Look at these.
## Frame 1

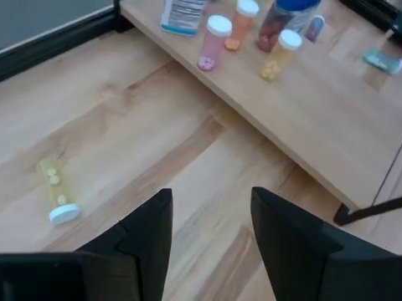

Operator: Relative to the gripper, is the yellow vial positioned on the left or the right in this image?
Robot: Right
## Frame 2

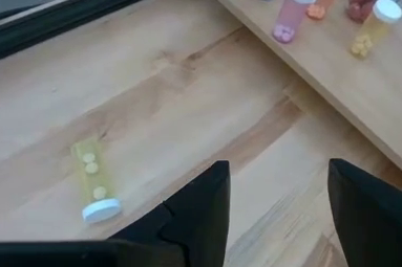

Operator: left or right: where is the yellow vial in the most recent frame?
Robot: Right
